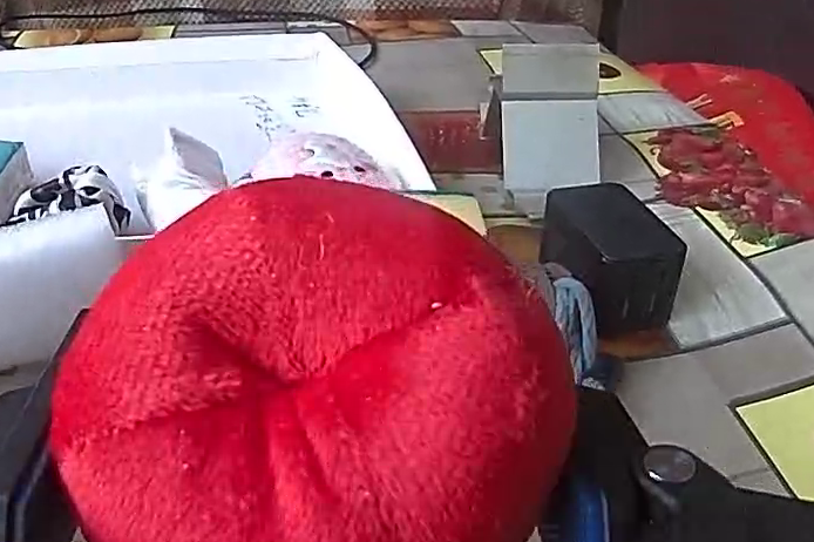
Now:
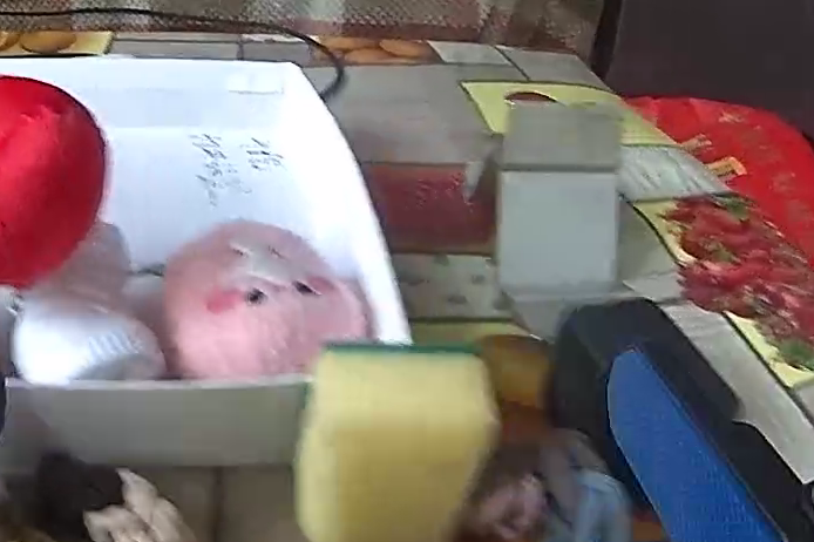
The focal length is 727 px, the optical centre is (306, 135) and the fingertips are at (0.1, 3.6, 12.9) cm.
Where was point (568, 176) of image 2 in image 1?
[554, 102]
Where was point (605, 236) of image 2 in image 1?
[590, 151]
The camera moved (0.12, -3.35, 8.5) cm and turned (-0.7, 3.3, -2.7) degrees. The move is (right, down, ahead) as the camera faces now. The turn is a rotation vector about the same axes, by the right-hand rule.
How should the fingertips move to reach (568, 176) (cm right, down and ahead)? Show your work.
Same point in image 1: (554, 102)
Lens distortion: small
Corrected for the turn = (554, 102) rotated by (0.7, -3.3, 2.7) degrees = (510, 104)
Shift in y = 104 - 176 = -72 px
Pixels from centre = 104 - 135 = -31 px
Depth = (focal length * move down - pixels from centre * move ahead) / shift = (727 * (-3.35) - (-31) * 8.5) / (-72) = (-2435.45 - (-263.5)) / (-72) = -2171.95 / (-72) = 30.2 cm
Right of the camera: about 11.4 cm
Down from the camera: about 1.8 cm
From the fingertips = (right, down, depth) - fingertips = (11.4, 1.8, 30.2) - (0.1, 3.6, 12.9) = (11.3, -1.8, 17.3) cm
Is that point where the fingertips would close? no
